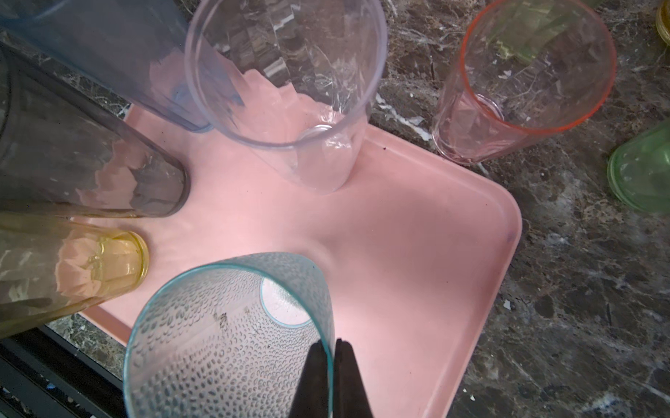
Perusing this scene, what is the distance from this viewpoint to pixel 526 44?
0.593 feet

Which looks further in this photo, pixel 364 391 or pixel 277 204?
pixel 277 204

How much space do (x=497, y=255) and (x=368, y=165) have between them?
0.133 metres

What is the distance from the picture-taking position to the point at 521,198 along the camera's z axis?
0.227 m

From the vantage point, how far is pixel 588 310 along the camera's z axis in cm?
21.1

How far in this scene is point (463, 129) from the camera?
6.95 inches

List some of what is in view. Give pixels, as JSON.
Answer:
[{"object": "pink glass", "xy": [526, 75]}]

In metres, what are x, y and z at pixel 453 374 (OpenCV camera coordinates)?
(0.098, 0.128, 0.204)

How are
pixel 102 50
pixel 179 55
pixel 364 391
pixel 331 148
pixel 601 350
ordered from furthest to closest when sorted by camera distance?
1. pixel 601 350
2. pixel 179 55
3. pixel 102 50
4. pixel 331 148
5. pixel 364 391

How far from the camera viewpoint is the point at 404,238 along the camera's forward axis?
22.4 centimetres

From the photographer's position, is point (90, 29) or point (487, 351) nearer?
point (90, 29)

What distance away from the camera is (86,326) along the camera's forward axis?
0.769 feet

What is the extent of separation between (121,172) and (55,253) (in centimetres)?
6.5

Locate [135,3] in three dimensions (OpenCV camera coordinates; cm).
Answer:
(-10.8, -10.4, 13.2)

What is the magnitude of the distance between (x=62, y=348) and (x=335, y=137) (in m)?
0.346

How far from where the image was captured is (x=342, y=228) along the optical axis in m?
0.229

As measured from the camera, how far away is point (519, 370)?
0.208 meters

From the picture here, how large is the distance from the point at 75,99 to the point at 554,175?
357mm
